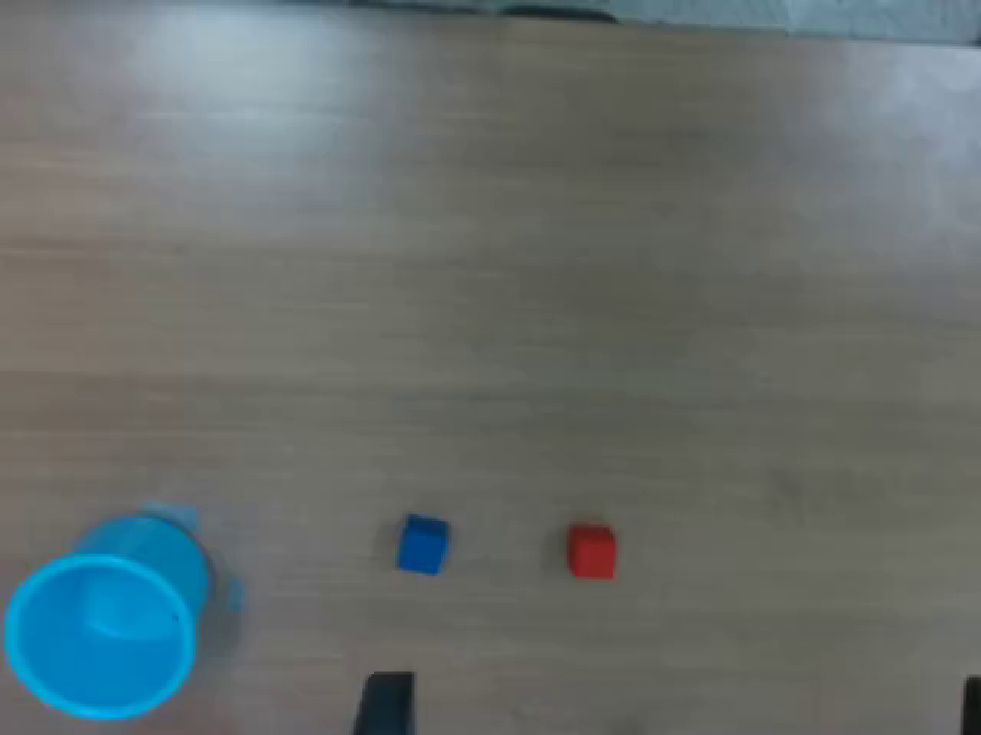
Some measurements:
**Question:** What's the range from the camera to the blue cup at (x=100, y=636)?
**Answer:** Approximately 57.6 centimeters

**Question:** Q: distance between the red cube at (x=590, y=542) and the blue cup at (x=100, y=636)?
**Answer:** Approximately 30.3 centimeters

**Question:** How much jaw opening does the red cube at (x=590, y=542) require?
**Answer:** Approximately 2.8 centimeters

